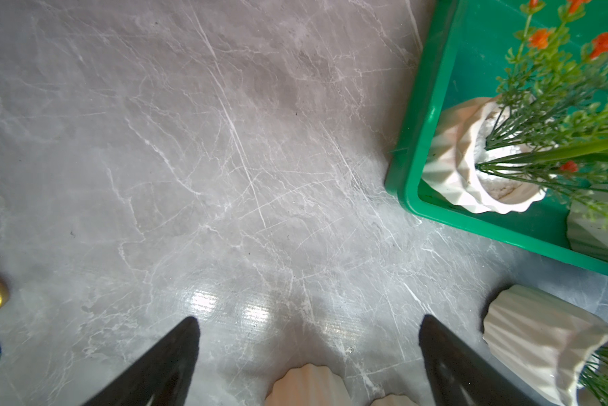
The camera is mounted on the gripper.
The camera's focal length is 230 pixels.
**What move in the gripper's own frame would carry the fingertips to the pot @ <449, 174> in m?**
right 0.109, then up 0.024, then forward 0.107

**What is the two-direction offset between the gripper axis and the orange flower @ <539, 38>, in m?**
right 0.116, then up 0.104

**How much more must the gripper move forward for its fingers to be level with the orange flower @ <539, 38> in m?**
0.075

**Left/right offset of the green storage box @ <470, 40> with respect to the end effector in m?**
right 0.168

